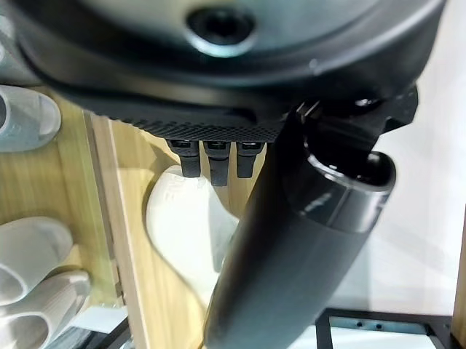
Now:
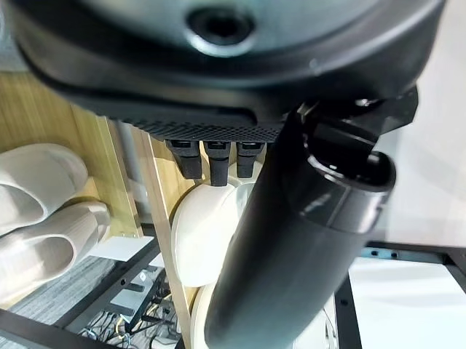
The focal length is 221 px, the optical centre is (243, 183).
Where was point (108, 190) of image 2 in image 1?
[91, 257]
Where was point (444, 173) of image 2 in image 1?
[414, 244]
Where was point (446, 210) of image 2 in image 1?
[422, 279]
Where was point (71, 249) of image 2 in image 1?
[46, 327]
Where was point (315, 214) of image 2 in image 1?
on the gripper
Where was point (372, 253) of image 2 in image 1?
[357, 324]
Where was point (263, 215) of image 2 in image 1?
on the gripper
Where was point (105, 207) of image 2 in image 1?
[87, 276]
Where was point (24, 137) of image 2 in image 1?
[14, 211]
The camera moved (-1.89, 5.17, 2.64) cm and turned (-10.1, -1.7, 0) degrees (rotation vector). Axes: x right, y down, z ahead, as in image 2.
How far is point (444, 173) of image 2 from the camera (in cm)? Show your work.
In image 1: (414, 244)
Lens distortion: small
Corrected for the turn = (414, 244) rotated by (10.1, 1.7, 0) degrees = (419, 205)
Disparity in y = 205 - 173 = 32 px
Pixels from centre = 205 - 183 = 22 px
Depth = (focal length * move down - pixels from centre * move ahead) / disparity = (221 * 5.17 - 22 * 2.64) / 32 = (1142.57 - 58.08) / 32 = 1084.49 / 32 = 33.9 cm
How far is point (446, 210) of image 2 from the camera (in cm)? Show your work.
In image 1: (422, 279)
Lens distortion: small
Corrected for the turn = (422, 279) rotated by (10.1, 1.7, 0) degrees = (422, 237)
Disparity in y = 237 - 210 = 27 px
Pixels from centre = 237 - 183 = 54 px
Depth = (focal length * move down - pixels from centre * move ahead) / disparity = (221 * 5.17 - 54 * 2.64) / 27 = (1142.57 - 142.56) / 27 = 1000.01 / 27 = 37.0 cm
